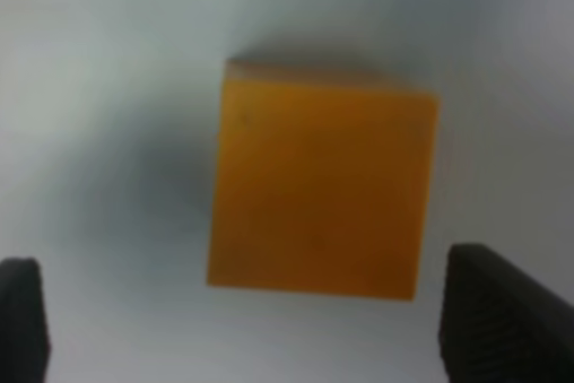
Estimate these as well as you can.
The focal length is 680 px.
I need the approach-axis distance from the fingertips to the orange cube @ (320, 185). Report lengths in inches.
0.6 in.

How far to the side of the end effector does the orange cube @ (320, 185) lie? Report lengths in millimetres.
Right 16 mm.

